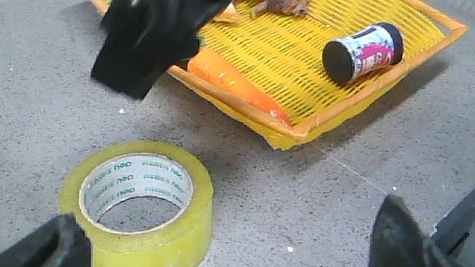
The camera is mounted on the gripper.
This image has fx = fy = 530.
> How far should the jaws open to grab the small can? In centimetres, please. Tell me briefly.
roughly 4.4 cm
